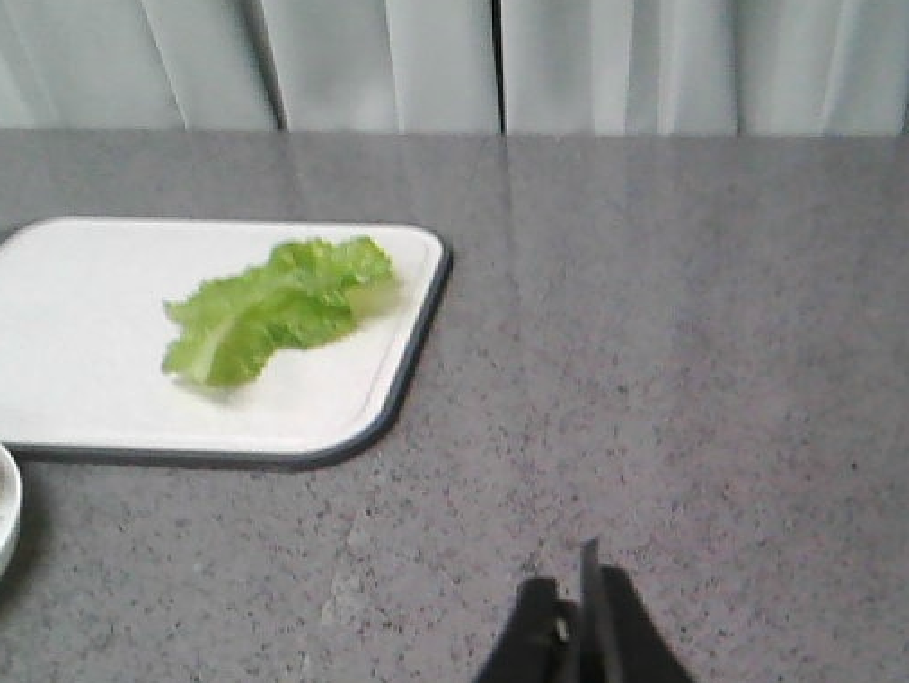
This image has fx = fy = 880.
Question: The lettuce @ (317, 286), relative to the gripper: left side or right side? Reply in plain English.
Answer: Aligning the TCP with the lettuce @ (317, 286) requires a shift to the left.

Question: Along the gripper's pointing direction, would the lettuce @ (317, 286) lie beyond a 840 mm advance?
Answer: Nope.

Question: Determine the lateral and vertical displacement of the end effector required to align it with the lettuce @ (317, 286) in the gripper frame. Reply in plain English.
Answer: The sideways and vertical offset from the gripper's axis to the lettuce @ (317, 286) is 146 mm left and 47 mm down.

